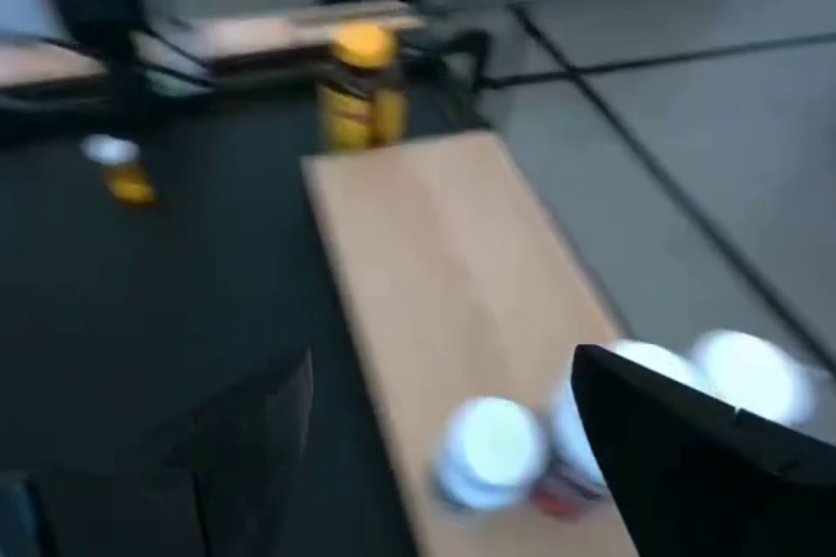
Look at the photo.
Suppose a robot drags the white cap at (760, 382) a little to the left. Relative to the image, is that away from the centre or toward the centre?
toward the centre
If you subtract the horizontal image position of the small bottle at (363, 104) from that of the white bottle at (492, 456), measured from the left edge, is the result positive?
yes
If this camera image were flipped horizontally twice, which side of the small bottle at (363, 104) would the white bottle at (492, 456) be on: left or right?
right
With one ping from a sonar on the camera, would it pick up the echo off the white bottle at (492, 456) before the one off the small bottle at (363, 104)?
yes
If you pan a magnifier downward starting at the photo's top edge, which of the white bottle at (492, 456) or the small bottle at (363, 104) does it pass over first?
the small bottle
A curtain is lowered over the photo from its top edge. Which of the white bottle at (492, 456) or the small bottle at (363, 104) gets covered first?
the small bottle
